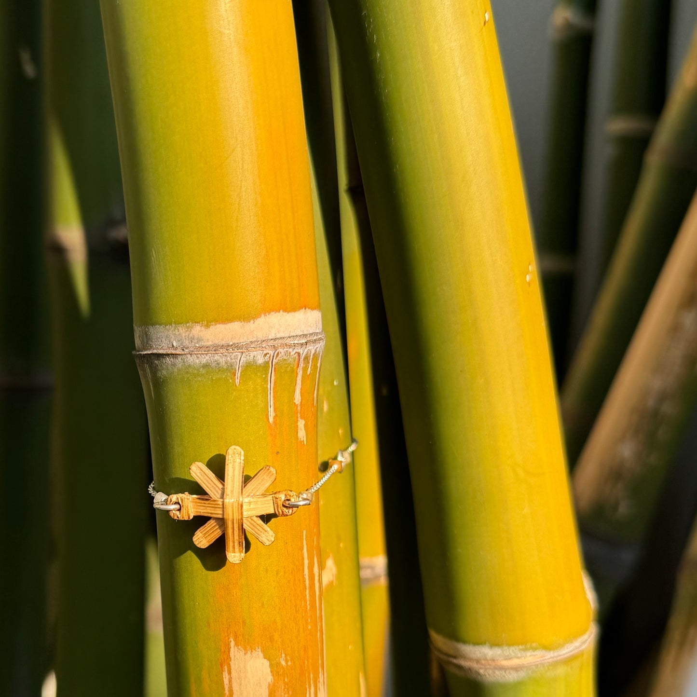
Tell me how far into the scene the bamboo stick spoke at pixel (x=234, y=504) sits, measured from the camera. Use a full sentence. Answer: The distance between the lens and the bamboo stick spoke at pixel (x=234, y=504) is 40.0 centimetres.
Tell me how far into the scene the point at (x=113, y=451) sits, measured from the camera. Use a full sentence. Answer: The distance between the lens and the point at (x=113, y=451) is 54.1 centimetres.
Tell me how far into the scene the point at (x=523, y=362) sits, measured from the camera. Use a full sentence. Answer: The distance between the lens and the point at (x=523, y=362) is 45.5 centimetres.
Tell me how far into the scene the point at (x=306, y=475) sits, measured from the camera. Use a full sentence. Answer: The distance between the lens and the point at (x=306, y=475) is 43.1 centimetres.
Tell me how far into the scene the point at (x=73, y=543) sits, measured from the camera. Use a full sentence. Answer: The distance between the lens and the point at (x=73, y=543) is 54.4 centimetres.
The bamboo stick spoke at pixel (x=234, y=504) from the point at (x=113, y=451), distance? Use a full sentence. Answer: The vector from the bamboo stick spoke at pixel (x=234, y=504) to the point at (x=113, y=451) has a length of 16.1 centimetres.
